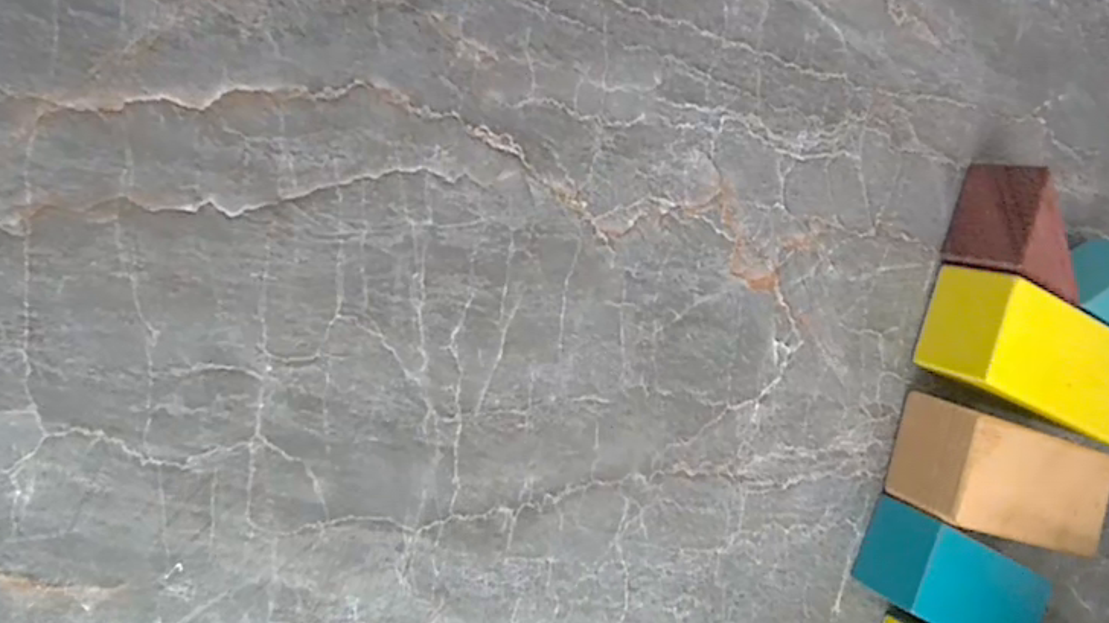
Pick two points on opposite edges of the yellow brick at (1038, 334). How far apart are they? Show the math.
Actual size ≈ 3.0 cm
Edge pixels: (1011, 401), (1054, 297)
Size in the image = √((1054 - 1011)² + (401 - 297)²) = 113 px
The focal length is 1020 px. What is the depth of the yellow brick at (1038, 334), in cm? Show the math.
Distance from the camera = focal length × actual size / size in the image = 1020 × 3.0 / 113 = 27.1 cm
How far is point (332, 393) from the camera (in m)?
0.227
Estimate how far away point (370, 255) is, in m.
0.229
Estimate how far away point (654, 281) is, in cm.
26.3
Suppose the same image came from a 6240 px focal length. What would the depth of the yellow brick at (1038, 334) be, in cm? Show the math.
Distance from the camera = focal length × actual size / size in the image = 6240 × 3.0 / 113 = 165.7 cm
